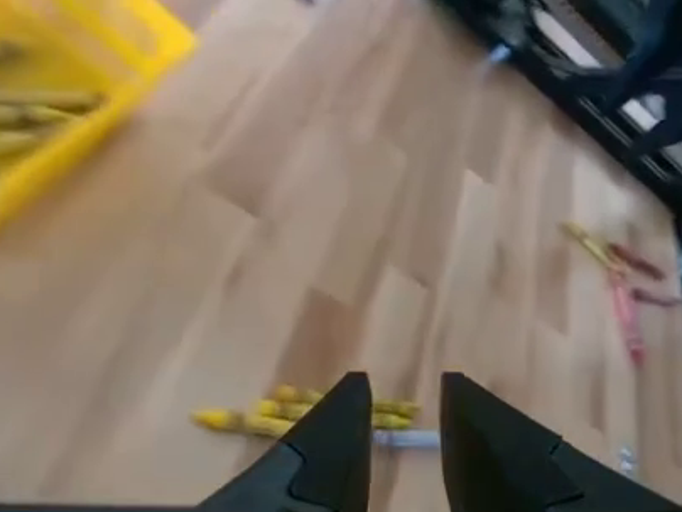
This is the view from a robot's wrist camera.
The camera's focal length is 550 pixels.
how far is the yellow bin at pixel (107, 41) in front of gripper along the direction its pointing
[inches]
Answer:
The yellow bin at pixel (107, 41): 8 in.
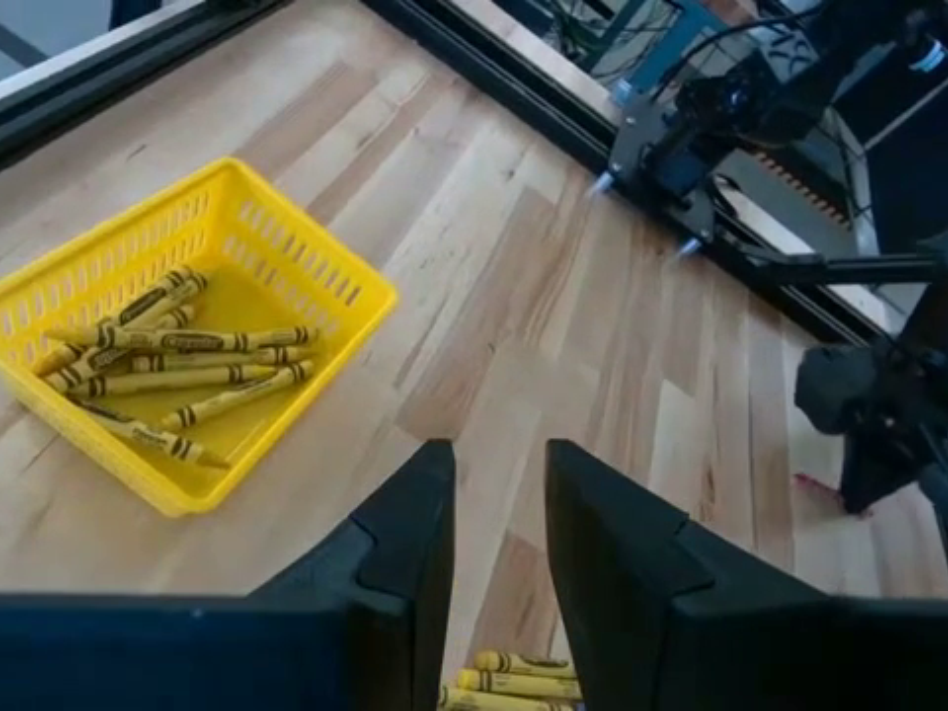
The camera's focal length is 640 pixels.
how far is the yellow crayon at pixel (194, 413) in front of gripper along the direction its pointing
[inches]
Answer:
The yellow crayon at pixel (194, 413): 7 in.
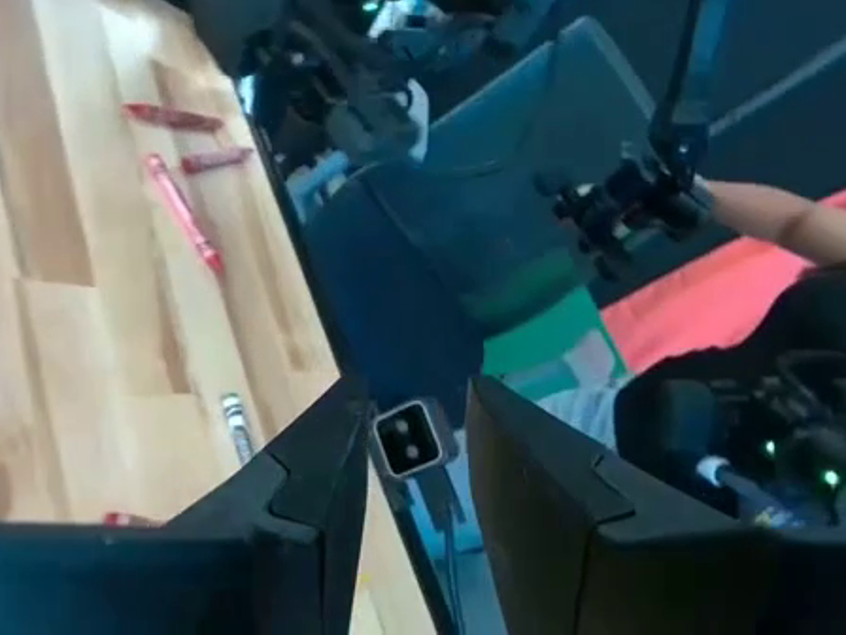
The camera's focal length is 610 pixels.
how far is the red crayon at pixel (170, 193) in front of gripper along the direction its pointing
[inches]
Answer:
The red crayon at pixel (170, 193): 12 in.
